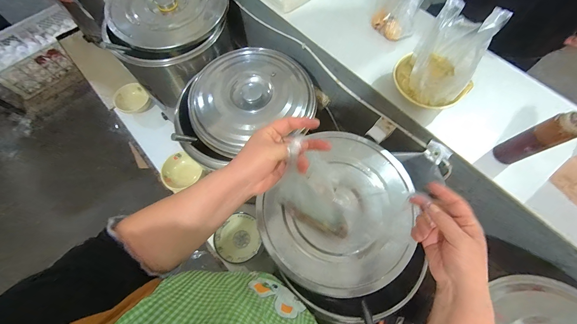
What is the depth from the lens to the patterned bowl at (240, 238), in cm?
87.8
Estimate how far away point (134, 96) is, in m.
1.112
